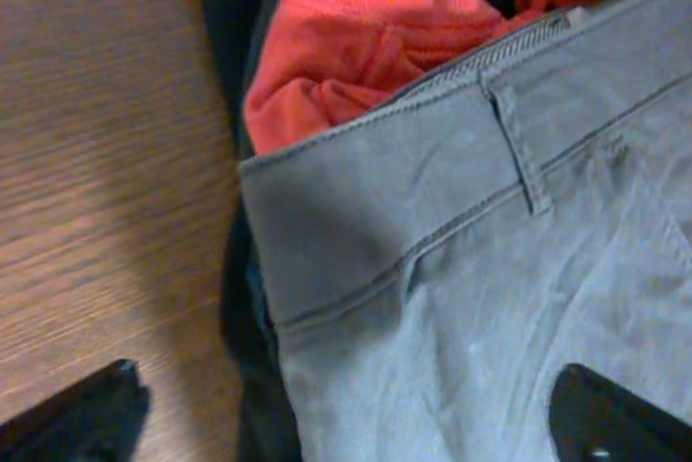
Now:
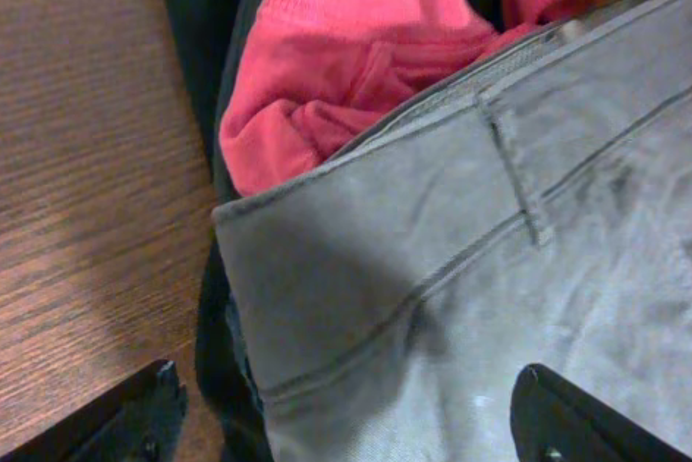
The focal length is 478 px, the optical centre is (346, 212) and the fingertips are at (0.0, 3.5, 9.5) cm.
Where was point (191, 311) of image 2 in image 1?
[216, 272]
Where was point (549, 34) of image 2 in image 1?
[553, 20]
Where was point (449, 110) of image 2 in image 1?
[451, 86]
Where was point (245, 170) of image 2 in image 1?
[267, 140]
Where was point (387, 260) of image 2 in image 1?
[389, 215]
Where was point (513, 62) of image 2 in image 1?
[516, 45]
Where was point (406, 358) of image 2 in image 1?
[406, 304]
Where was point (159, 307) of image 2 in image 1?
[187, 267]
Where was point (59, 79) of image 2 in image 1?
[102, 59]
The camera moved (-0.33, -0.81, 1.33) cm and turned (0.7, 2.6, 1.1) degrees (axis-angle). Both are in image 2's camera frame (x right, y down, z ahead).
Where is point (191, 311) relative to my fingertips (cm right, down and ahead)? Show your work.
Match in image 1: (216, 272)
Lens distortion: small
With the camera's turn undone = (216, 272) rotated by (-0.7, -2.6, -1.1) degrees = (193, 282)
Parallax in y = 282 - 311 = -29 px
Pixels from centre = 282 - 212 = 70 px
Depth = (focal length × move down - pixels from centre × move ahead) / parallax = (478 × (-0.81) - 70 × 1.33) / (-29) = (-387.18 - 93.1) / (-29) = -480.28 / (-29) = 16.6 cm
Right of the camera = (x - centre x) × depth / focal length = (191 - 346) × 16.6 / 478 = -5.4 cm
Down from the camera = (y - centre y) × depth / focal length = (311 - 212) × 16.6 / 478 = 3.4 cm
From the fingertips = (right, down, depth) - fingertips = (-5.4, 3.4, 16.6) - (0.0, 3.5, 9.5) = (-5.4, -0.1, 7.1) cm
If I closed now, would that point be between the fingertips? no
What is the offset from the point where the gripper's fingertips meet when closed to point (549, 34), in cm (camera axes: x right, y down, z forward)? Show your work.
Match in image 1: (553, 20)
Lens distortion: small
With the camera's turn undone = (553, 20) rotated by (-0.7, -2.6, -1.1) degrees = (523, 27)
Parallax in x = 523 - 549 = -26 px
Pixels from centre = 523 - 346 = 177 px
Depth = (focal length × move right - pixels from centre × move ahead) / parallax = (478 × (-0.33) - 177 × 1.33) / (-26) = (-157.74 - 235.41) / (-26) = -393.15 / (-26) = 15.1 cm
Right of the camera = (x - centre x) × depth / focal length = (549 - 346) × 15.1 / 478 = 6.4 cm
Down from the camera = (y - centre y) × depth / focal length = (34 - 212) × 15.1 / 478 = -5.6 cm
From the fingertips = (right, down, depth) - fingertips = (6.4, -5.6, 15.1) - (0.0, 3.5, 9.5) = (6.4, -9.1, 5.6) cm
If I closed now, would that point be between the fingertips? no
